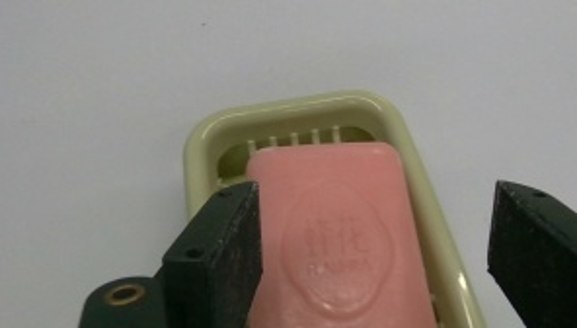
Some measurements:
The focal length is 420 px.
* **camera depth of the surface at (462, 287):** 12.8 cm
* **camera depth of the surface at (344, 86):** 21.3 cm
* **camera depth of the surface at (4, 262):** 17.3 cm
* **camera depth of the surface at (160, 164):** 19.4 cm
